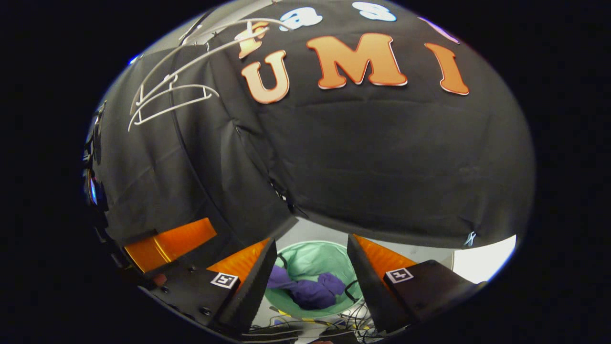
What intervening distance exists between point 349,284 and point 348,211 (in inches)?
18.60

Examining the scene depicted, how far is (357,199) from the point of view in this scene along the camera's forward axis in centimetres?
74.5

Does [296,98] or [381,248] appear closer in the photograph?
[381,248]

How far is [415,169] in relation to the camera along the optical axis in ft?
1.75

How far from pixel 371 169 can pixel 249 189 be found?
840 millimetres

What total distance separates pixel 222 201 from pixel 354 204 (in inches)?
33.97

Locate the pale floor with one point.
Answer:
(482,261)

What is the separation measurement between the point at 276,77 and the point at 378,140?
1.950 feet

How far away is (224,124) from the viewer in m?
0.92

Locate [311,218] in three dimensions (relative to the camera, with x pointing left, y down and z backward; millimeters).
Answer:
(-32, 315, -953)

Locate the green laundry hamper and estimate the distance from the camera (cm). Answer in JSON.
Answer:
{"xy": [314, 258], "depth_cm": 46.5}

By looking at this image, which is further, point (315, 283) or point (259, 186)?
point (259, 186)

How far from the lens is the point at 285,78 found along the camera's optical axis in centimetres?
58.7

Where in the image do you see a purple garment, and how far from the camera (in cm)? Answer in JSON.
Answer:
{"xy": [307, 288], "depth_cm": 40.1}

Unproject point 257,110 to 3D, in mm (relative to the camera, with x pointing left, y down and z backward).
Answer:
(305, -458, -830)

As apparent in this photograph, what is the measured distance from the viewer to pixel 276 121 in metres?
0.79

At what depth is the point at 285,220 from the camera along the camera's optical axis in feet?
3.74

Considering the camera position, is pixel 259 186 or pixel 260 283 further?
pixel 259 186

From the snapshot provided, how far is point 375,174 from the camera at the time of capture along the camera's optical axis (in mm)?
640

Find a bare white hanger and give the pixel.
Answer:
[170, 98]

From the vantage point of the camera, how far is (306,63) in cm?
49.6
